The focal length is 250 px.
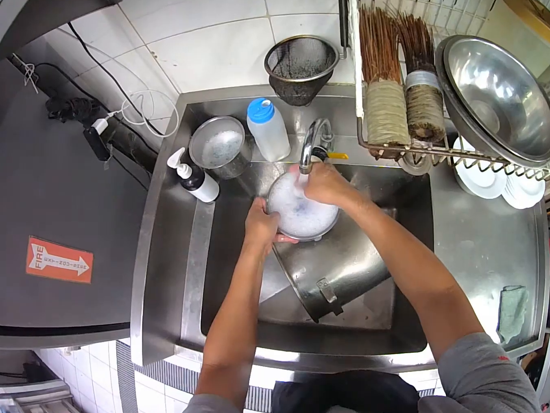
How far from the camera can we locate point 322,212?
515 mm

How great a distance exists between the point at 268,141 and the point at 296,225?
23.0 cm

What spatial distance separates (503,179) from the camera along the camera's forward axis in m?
0.474

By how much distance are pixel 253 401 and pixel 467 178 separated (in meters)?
1.527

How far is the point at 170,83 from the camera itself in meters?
0.578

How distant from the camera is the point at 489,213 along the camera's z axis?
1.732 feet

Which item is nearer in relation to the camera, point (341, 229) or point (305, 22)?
point (305, 22)

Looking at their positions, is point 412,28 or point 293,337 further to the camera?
point 293,337

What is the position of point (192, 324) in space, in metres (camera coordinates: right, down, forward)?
(-0.235, 0.331, 0.620)

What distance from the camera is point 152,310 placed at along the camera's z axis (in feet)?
1.654

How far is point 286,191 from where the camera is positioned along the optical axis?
55.3cm

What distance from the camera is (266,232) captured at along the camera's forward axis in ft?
1.482

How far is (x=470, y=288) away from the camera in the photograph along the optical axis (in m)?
0.501

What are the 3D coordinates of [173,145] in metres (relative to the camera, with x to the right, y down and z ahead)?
(-0.261, -0.153, 0.590)

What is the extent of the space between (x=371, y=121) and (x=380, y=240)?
0.200 metres

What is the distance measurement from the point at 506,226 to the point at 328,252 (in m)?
0.570

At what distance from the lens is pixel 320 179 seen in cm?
43.4

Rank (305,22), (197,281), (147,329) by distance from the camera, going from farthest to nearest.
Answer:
(197,281)
(147,329)
(305,22)

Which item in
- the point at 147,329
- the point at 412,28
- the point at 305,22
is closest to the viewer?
the point at 412,28

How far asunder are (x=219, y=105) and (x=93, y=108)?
387 millimetres

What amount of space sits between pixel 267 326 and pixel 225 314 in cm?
64.4

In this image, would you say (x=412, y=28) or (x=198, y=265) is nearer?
(x=412, y=28)

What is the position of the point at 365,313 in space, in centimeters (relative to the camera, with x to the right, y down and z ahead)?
(34.6, 41.8, 86.5)
